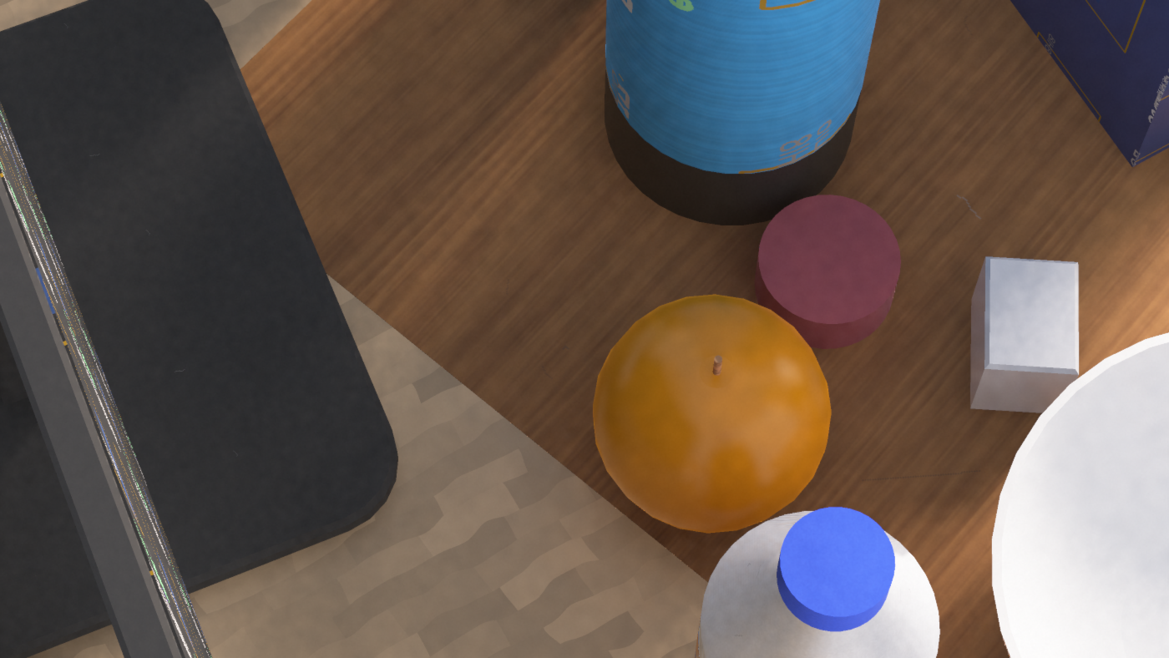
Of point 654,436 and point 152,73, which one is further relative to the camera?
point 152,73

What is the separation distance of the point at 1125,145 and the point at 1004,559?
18.1 centimetres

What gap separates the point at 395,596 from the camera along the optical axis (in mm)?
891

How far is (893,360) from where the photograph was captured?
92.5 centimetres

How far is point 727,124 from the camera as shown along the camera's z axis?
2.874 feet

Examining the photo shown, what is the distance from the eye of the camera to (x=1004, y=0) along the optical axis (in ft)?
3.217

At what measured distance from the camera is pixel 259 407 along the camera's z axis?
90.7 cm

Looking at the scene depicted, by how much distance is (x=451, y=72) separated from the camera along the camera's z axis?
38.11 inches

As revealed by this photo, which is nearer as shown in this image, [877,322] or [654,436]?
[654,436]

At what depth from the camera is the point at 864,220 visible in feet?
3.024

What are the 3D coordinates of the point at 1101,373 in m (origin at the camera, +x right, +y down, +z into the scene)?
(0.162, 0.014, 0.855)

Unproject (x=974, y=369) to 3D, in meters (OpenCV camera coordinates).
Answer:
(0.130, 0.014, 0.910)

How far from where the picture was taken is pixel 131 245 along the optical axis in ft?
3.051

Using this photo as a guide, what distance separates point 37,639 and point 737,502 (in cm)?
22.9

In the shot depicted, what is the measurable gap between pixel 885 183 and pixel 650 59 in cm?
12.8

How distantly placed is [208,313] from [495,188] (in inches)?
4.31

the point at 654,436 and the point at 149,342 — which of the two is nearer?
the point at 654,436
